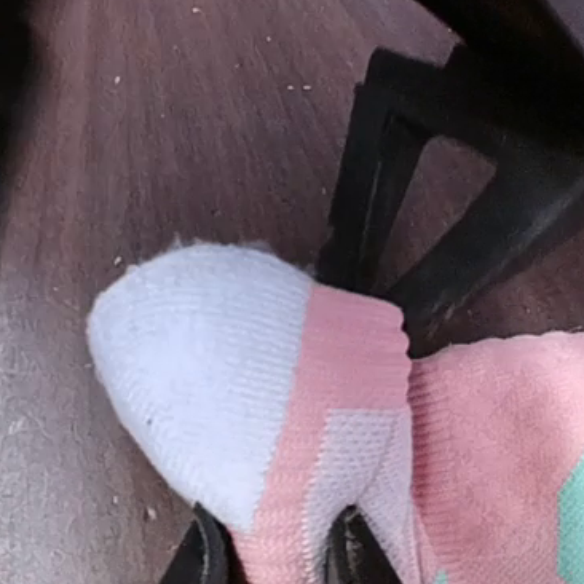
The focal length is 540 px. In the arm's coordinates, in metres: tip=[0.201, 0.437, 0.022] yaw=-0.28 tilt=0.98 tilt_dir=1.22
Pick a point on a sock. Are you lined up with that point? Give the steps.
Sock: pixel (559, 477)
Going straight down, the gripper lands at: (280, 528)
Error right in the picture ≈ 0.063 m
Error up in the picture ≈ 0.006 m
Picture right, in the arm's axes = (cos(yaw), sin(yaw)) = (cos(-0.28), sin(-0.28)) = (0.961, -0.276)
Picture up, in the arm's axes = (-sin(yaw), cos(yaw)) = (0.276, 0.961)
Move = error right · picture right + error up · picture up = 0.063 · (0.961, -0.276) + 0.006 · (0.276, 0.961) = (0.062, -0.012) m
Target = tip + move = (0.201, 0.437) + (0.062, -0.012) = (0.263, 0.425) m
Distance to move = √(0.062² + (-0.012)²) = 0.063 m
Lined up (within 0.02 m)? 0.063 ≥ 0.02, so no
